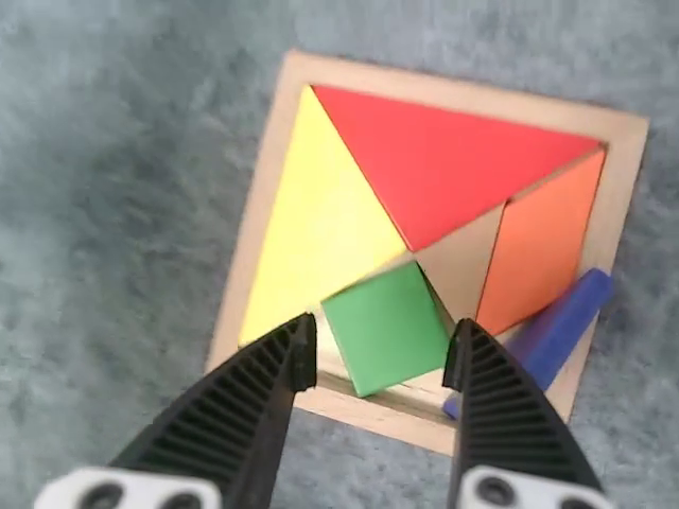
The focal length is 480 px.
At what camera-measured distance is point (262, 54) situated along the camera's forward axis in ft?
0.610

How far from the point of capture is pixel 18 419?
21.3 centimetres

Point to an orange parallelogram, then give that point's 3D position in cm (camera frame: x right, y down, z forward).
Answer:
(536,249), at (6.7, 0.0, 15.9)

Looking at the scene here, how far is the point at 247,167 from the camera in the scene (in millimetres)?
188

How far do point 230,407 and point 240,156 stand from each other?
11.7 cm

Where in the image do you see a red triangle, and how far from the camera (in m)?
[435,159], 0.167 m

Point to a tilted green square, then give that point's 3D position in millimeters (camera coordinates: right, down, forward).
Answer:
[384, 327], at (17, 27, 167)

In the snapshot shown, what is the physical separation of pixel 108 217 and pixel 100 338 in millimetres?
51

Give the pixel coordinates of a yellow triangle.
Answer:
[308, 228]

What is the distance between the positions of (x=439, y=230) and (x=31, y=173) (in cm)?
17.8

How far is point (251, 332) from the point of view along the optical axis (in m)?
0.182

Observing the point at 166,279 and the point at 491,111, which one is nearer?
the point at 491,111

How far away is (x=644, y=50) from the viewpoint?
0.154 m

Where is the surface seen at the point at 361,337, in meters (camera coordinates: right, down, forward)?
(0.009, 0.031, 0.169)

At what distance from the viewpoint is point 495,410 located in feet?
0.305

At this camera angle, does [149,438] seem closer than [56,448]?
Yes

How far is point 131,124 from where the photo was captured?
0.200 metres

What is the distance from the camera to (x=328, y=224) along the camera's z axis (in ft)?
0.575

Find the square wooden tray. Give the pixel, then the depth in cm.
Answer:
(456, 100), 16.4 cm

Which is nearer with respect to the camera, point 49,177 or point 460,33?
point 460,33

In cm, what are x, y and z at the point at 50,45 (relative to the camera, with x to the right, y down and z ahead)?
(-12.4, -8.9, 21.1)

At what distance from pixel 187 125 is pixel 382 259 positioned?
9.6cm
